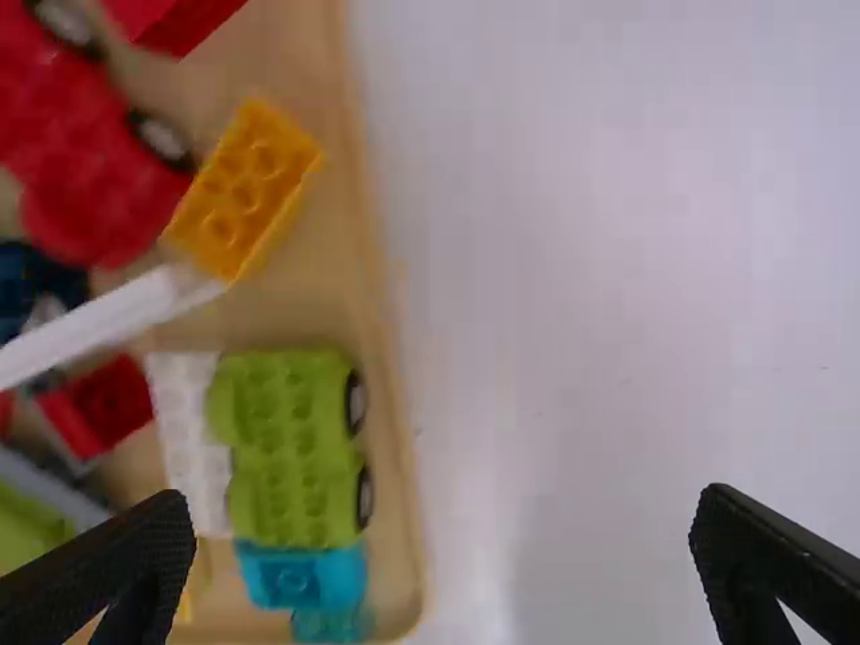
I need to line up with the wooden tray near (399,511). How far sideways?
A) right by 0.02 m
B) left by 0.02 m

B

Left or right of the gripper: the studded yellow block near (245,188)?
A) right
B) left

B

Break down the path from the hand to the turquoise block near (307,579) into its three gripper-frame parts.
A) left by 0.06 m, up by 0.14 m, forward by 0.09 m
B) left by 0.06 m, down by 0.14 m, forward by 0.09 m
C) right by 0.06 m, down by 0.14 m, forward by 0.09 m
D) right by 0.06 m, up by 0.14 m, forward by 0.09 m

B

The white block near (195,436): left or right of the hand?
A) right
B) left

B

Quick check: fingertips to the studded yellow block near (245,188), along the approach axis, how far?
A) 0.12 m
B) 0.06 m
C) 0.03 m
D) 0.01 m

A

Up or down from the gripper's aim in the wrist cam: how far to the studded yellow block near (245,188)?
A) down by 0.04 m
B) up by 0.04 m

B

